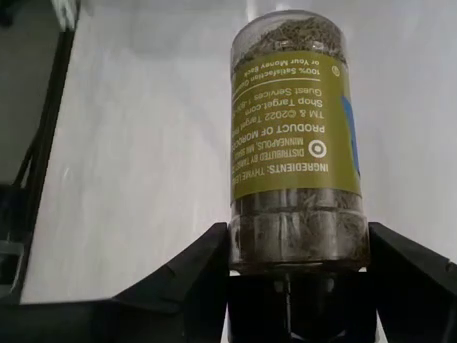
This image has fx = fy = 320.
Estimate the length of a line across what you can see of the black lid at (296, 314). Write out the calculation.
Physical size ~ 4.0 cm
Endpoints: (229, 315), (375, 313)
Apparent size = sqrt((375 - 229)**2 + (315 - 313)**2) = 146 px
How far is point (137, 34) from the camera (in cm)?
41.9
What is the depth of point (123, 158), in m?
0.369
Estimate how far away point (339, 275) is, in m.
0.083
